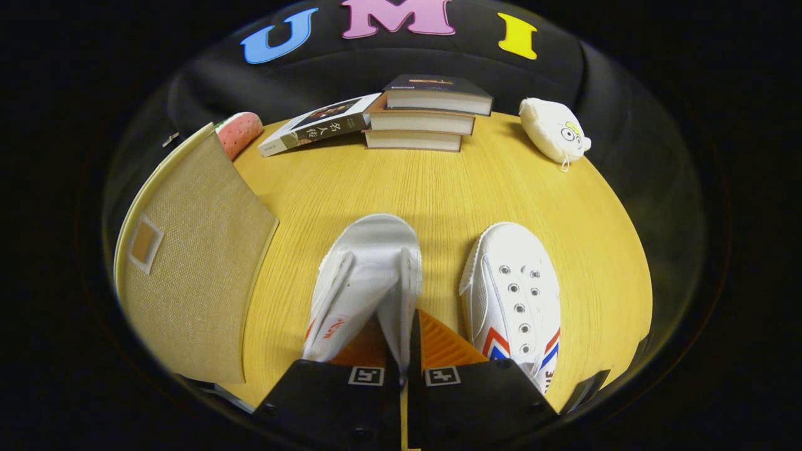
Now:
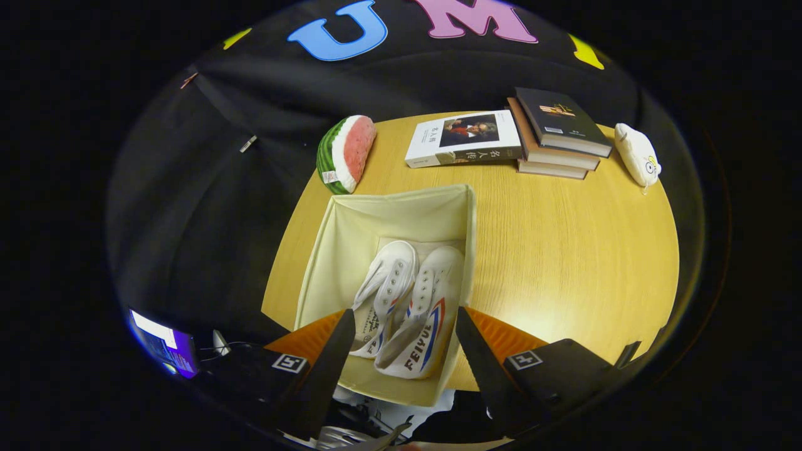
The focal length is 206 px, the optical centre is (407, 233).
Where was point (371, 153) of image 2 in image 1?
[246, 147]
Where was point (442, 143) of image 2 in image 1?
[295, 126]
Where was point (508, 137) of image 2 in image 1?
[356, 109]
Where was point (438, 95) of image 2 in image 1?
[332, 94]
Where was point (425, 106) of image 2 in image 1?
[318, 104]
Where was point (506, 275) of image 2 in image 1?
[299, 269]
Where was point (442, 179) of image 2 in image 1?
[281, 164]
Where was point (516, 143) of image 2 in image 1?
[359, 111]
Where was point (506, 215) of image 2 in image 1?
[326, 192]
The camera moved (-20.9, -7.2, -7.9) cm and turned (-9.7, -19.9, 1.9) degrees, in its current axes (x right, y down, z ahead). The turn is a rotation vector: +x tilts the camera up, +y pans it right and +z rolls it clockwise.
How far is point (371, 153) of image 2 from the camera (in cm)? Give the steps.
Match in image 1: (246, 147)
Lens distortion: too large to triangulate
Depth by eye ≈ 58.6 cm
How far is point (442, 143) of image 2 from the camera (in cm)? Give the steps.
Match in image 1: (295, 126)
Lens distortion: too large to triangulate
Depth by eye ≈ 42.2 cm
